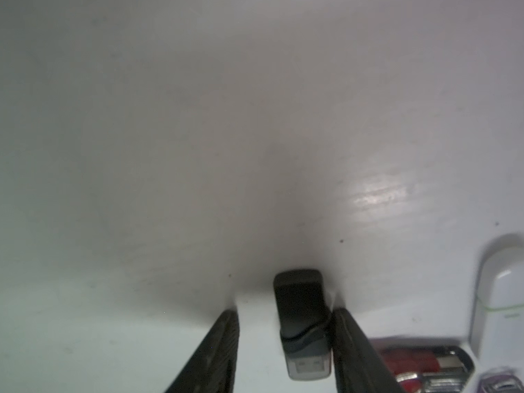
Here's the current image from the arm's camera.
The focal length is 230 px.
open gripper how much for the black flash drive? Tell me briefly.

Something like 1.8 cm.

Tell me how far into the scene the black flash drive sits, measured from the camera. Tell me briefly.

Estimated at 8.3 cm.

